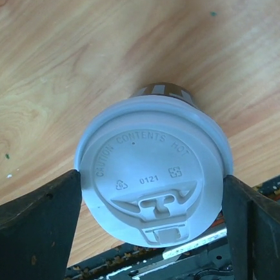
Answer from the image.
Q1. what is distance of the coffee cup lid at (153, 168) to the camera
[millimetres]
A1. Around 141 millimetres.

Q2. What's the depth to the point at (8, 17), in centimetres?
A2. Around 22.4 centimetres.

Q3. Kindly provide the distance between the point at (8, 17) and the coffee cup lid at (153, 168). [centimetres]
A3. Around 17.6 centimetres.

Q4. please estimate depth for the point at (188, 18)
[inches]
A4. Around 7.8 inches.

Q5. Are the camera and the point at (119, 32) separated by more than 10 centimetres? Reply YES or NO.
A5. YES.

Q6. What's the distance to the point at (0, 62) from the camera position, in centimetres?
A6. Around 24.4 centimetres.

